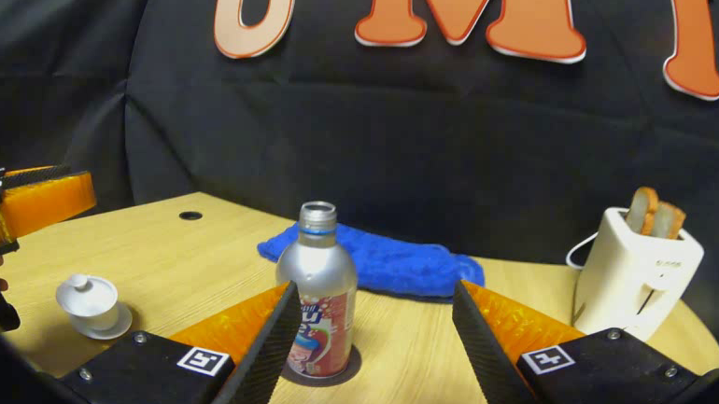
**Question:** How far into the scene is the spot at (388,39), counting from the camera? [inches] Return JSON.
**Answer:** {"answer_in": 13.9}

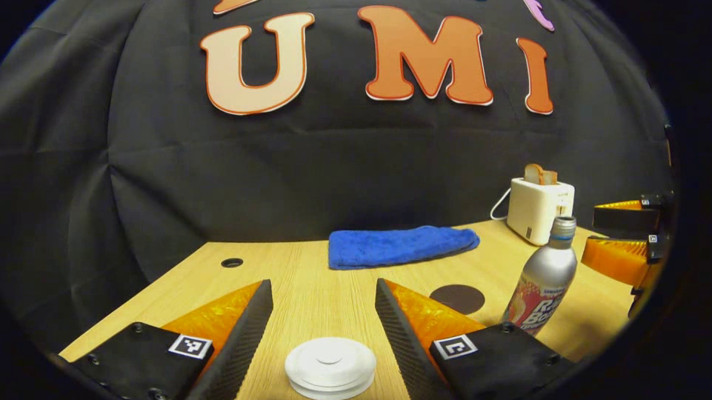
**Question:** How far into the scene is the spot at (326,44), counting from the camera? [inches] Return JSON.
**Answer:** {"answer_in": 18.2}

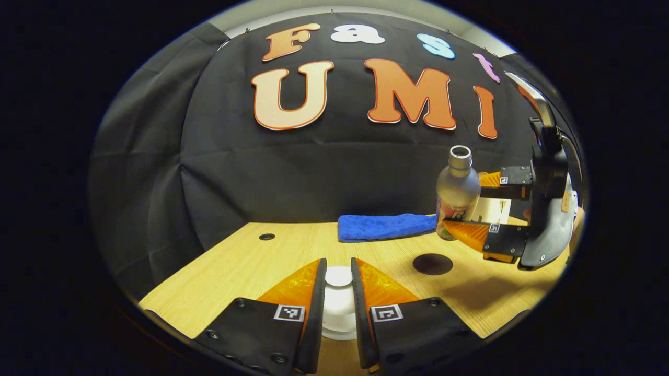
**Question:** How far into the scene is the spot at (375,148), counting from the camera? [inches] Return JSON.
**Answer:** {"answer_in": 21.2}

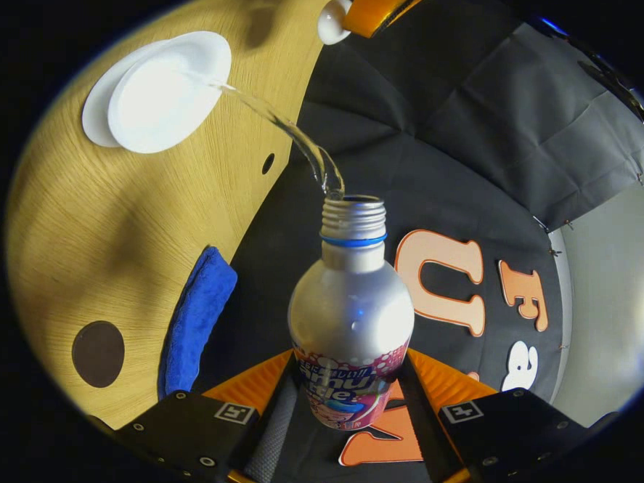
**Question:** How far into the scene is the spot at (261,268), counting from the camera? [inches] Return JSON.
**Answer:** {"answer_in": 18.7}

